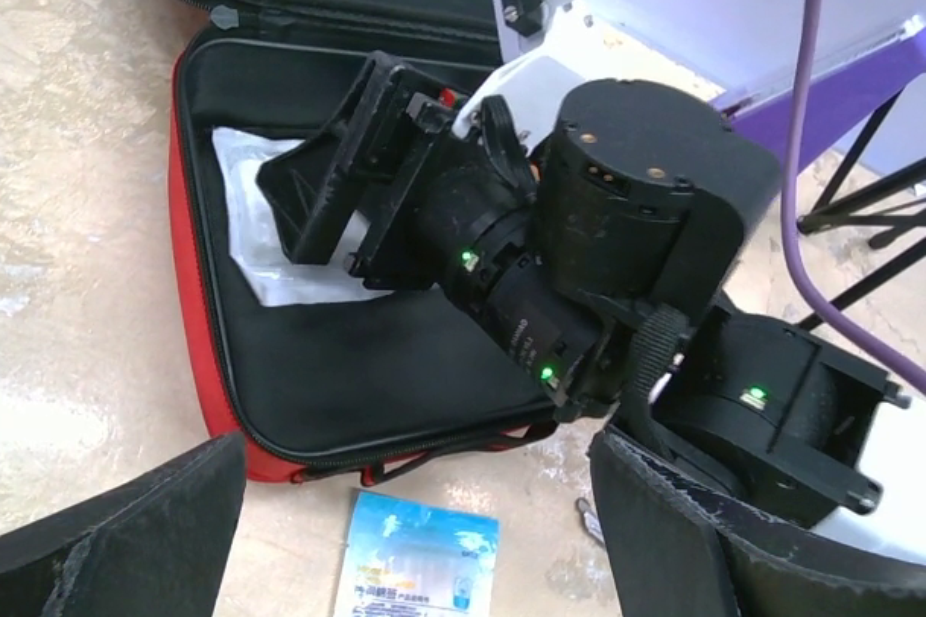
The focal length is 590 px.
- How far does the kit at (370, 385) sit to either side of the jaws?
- Around 0.038 meters to the left.
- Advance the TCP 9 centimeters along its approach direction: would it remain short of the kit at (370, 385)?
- Yep
